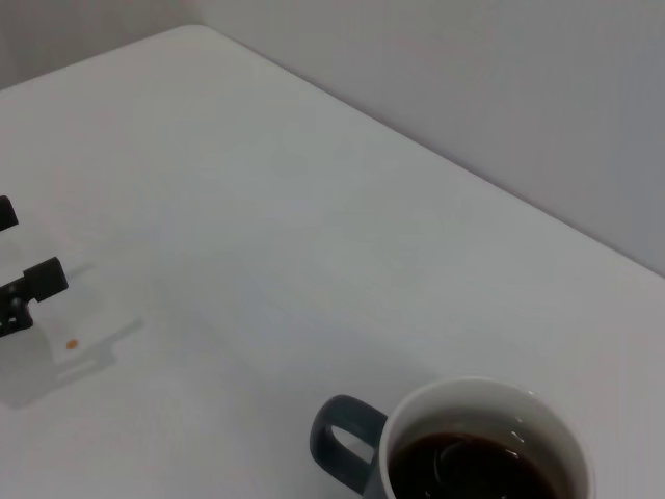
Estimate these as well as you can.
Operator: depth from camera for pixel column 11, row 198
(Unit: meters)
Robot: 0.478 m.
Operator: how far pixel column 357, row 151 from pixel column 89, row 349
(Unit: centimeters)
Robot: 25.8 cm.
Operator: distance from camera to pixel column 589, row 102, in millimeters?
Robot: 380 mm.
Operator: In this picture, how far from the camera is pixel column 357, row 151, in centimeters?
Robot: 51.8 cm.
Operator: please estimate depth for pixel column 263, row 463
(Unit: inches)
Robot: 12.8 in.
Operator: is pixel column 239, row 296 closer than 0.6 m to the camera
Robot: Yes.
